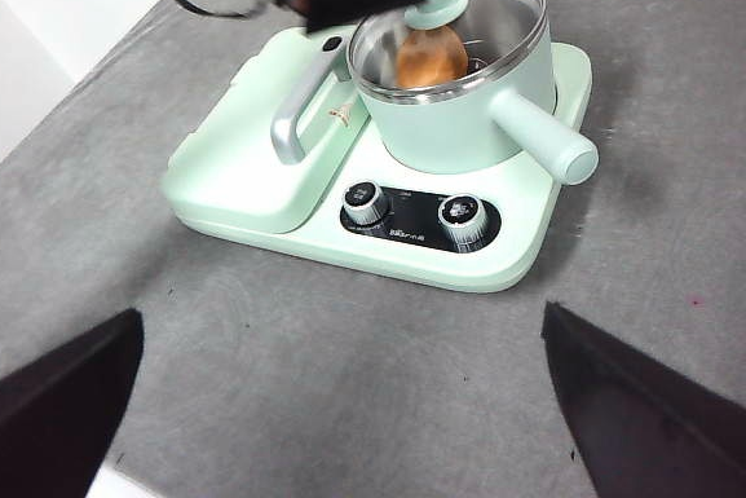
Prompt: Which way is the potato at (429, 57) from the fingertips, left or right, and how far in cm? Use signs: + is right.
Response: +6.7

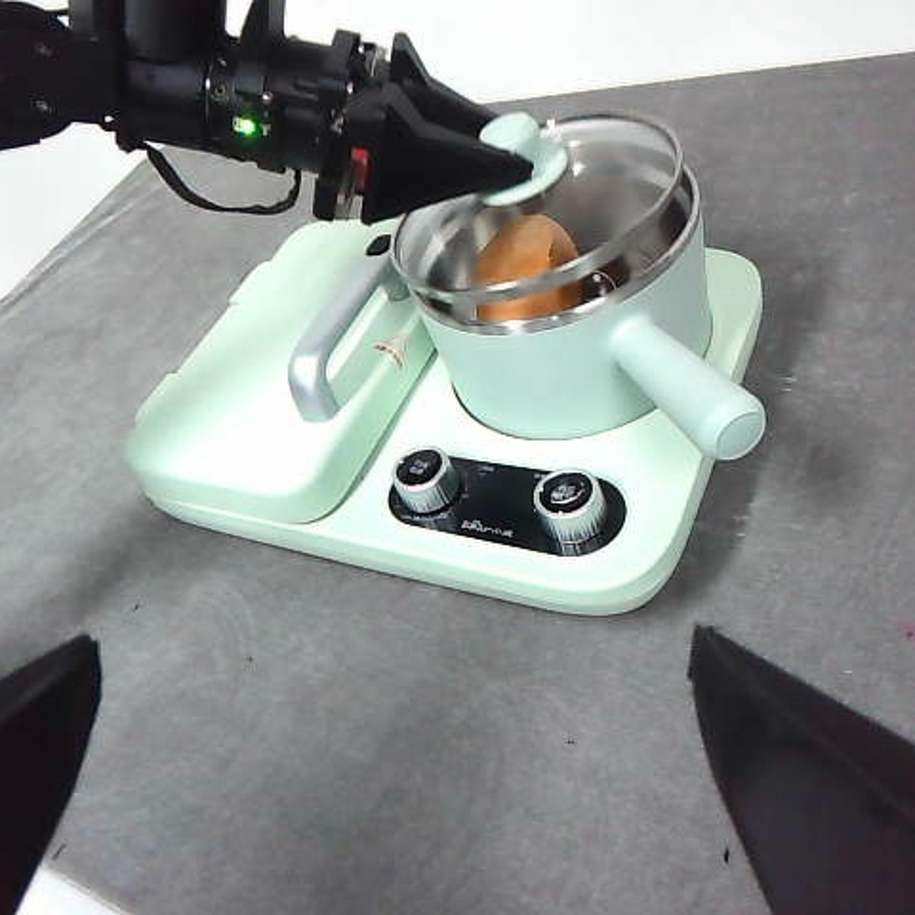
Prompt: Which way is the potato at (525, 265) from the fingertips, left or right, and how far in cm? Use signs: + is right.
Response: +6.8

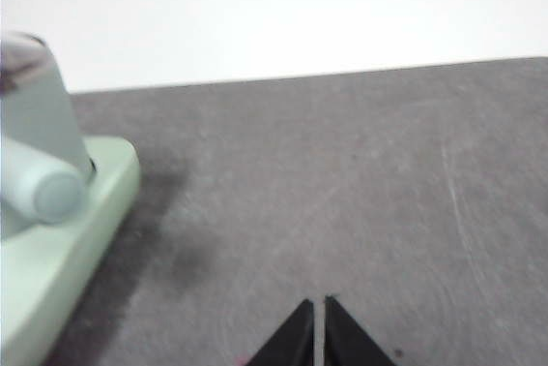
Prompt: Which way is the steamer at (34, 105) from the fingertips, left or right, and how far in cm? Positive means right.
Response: -17.1

